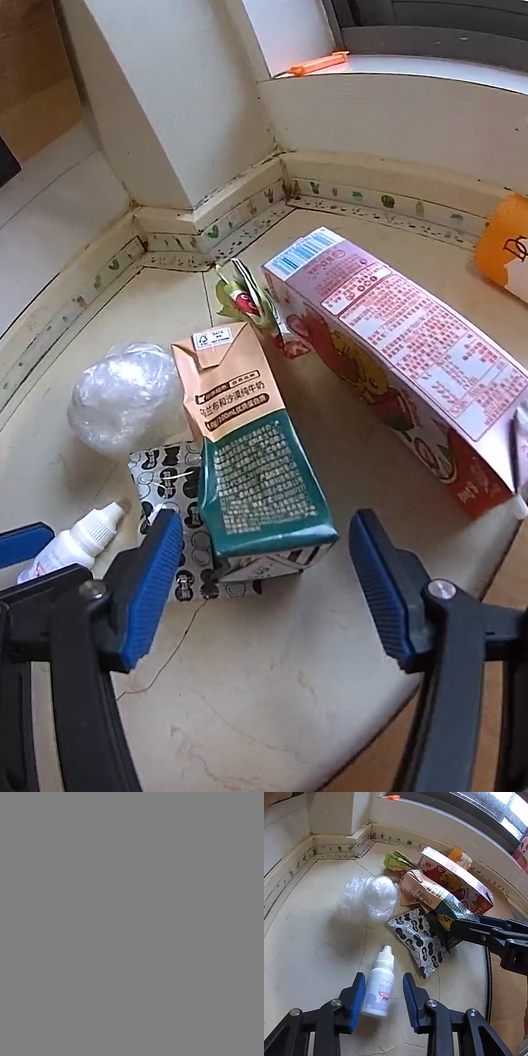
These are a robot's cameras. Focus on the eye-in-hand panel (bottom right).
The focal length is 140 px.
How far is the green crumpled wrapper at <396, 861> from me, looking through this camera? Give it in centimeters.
The depth is 17.4 cm.
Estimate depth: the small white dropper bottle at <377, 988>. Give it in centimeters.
Its depth is about 11.2 cm.
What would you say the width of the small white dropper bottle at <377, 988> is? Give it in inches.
0.9 in, roughly.
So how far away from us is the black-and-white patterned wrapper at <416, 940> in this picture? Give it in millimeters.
Roughly 143 mm.
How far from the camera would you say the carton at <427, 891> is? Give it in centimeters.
Maybe 14.3 cm.
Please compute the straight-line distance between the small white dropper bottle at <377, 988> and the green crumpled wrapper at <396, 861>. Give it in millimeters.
I'd say 167 mm.
